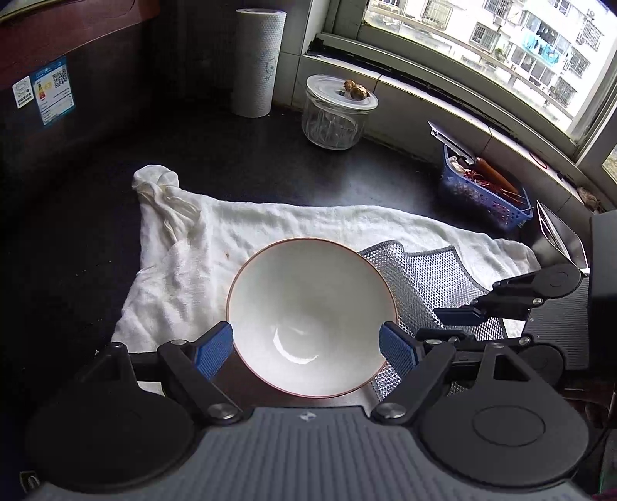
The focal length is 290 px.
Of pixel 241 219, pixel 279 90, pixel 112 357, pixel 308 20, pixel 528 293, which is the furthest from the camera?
pixel 279 90

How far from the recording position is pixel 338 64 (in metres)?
0.380

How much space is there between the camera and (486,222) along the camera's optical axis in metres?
0.371

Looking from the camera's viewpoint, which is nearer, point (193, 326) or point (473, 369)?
point (473, 369)

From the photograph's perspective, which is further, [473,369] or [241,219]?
[241,219]

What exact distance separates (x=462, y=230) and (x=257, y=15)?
401mm

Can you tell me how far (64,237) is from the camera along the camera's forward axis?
232 millimetres

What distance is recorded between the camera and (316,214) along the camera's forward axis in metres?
0.309

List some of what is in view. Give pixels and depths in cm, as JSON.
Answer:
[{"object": "bowl", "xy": [308, 293], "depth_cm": 22.0}]

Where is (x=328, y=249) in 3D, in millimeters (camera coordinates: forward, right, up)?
(215, 17, 5)

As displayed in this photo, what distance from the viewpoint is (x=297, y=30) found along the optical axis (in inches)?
13.48

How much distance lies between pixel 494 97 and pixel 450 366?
20.54 inches

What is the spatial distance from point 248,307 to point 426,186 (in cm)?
32.9

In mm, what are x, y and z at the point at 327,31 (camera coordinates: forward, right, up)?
(400, 38, 406)

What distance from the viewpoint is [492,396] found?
0.056 metres

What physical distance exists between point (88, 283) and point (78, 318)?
3.7 cm

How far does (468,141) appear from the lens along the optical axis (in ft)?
1.245

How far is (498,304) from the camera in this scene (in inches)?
7.40
